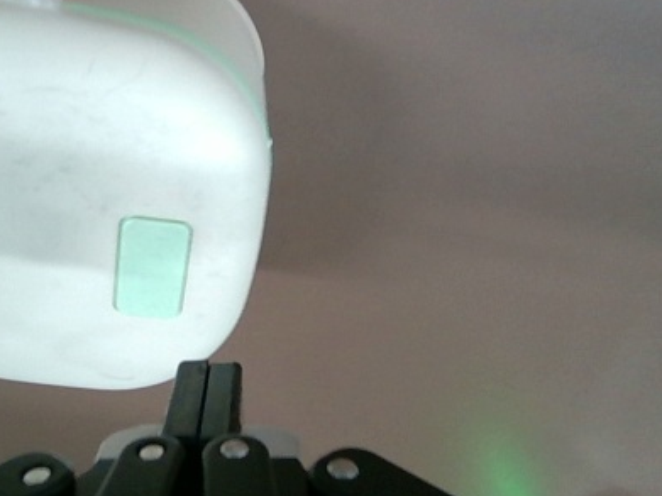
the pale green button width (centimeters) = 2.5
